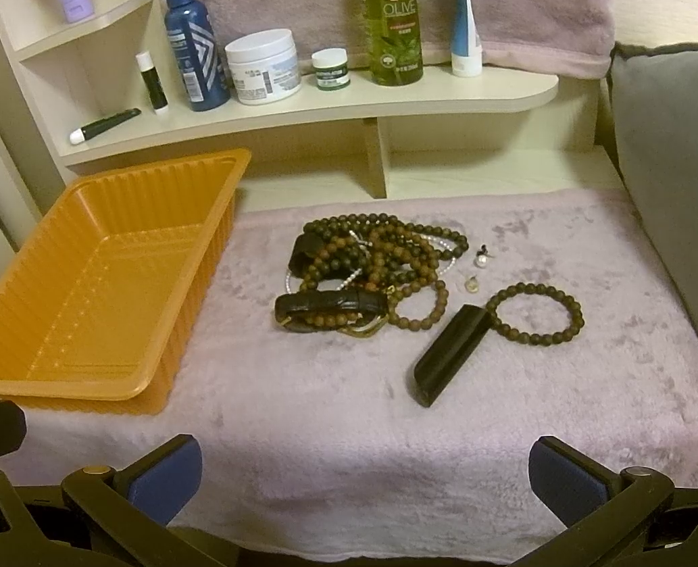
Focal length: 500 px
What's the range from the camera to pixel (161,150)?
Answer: 495 mm
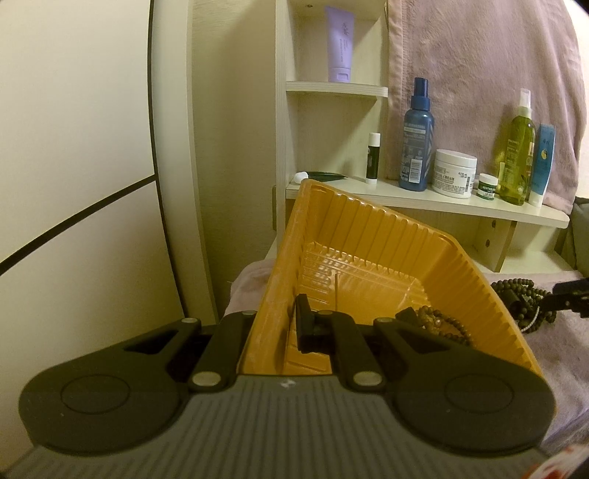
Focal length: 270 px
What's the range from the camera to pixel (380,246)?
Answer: 304 mm
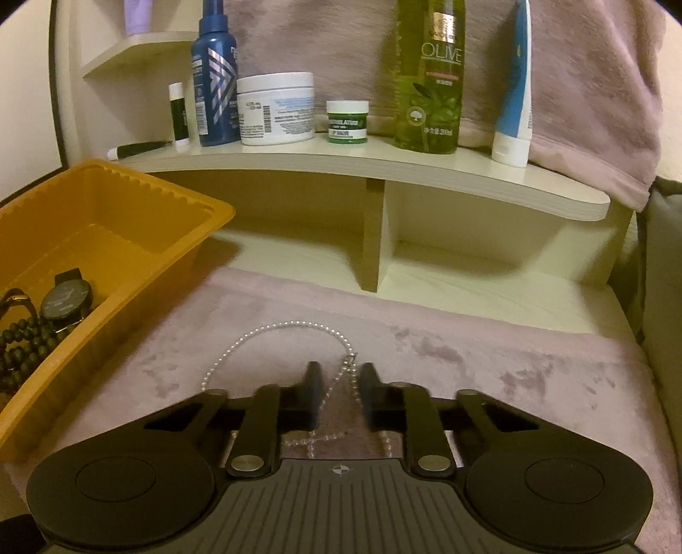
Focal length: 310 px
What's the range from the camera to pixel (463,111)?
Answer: 203 mm
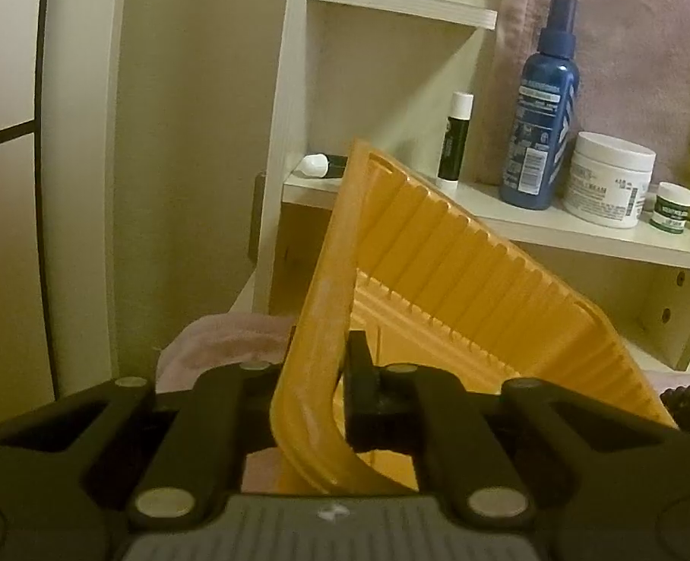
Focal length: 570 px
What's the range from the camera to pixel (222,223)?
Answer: 486 mm
